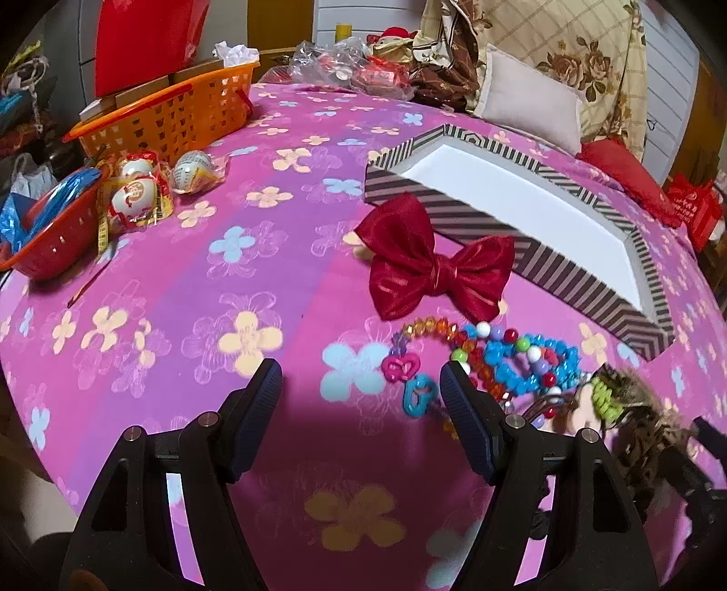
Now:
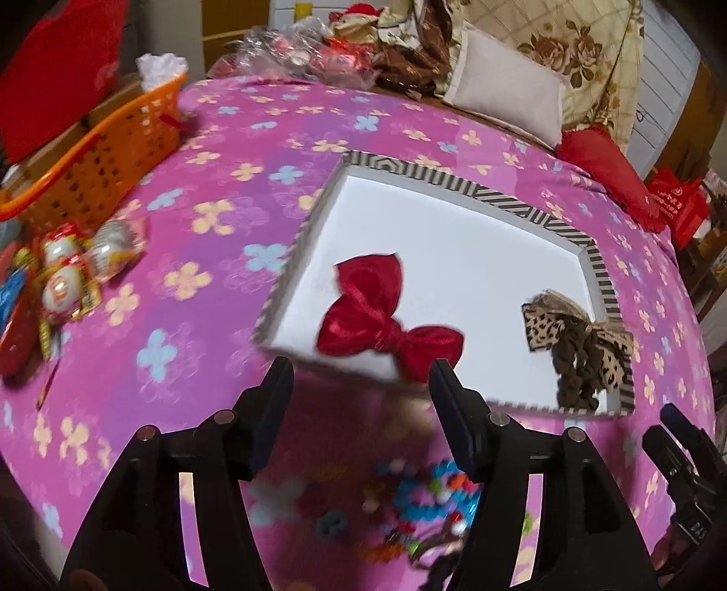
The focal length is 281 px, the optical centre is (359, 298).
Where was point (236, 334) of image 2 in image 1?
[319, 228]
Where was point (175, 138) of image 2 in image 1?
[244, 116]
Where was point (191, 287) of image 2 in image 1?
[273, 200]
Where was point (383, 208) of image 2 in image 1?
[438, 167]
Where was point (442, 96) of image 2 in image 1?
[472, 111]
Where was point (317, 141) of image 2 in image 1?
[374, 126]
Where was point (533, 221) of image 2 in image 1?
[560, 187]
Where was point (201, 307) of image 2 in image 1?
[284, 211]
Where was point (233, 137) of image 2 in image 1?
[298, 119]
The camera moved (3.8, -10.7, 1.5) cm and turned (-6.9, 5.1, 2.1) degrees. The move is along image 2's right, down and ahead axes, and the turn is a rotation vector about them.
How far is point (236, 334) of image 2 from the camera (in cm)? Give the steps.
Match in image 1: (319, 228)
Lens distortion: too large to triangulate
Estimated depth ≈ 19.3 cm
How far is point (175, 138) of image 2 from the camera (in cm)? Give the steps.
Match in image 1: (244, 116)
Lens distortion: too large to triangulate
Estimated depth ≈ 30.6 cm
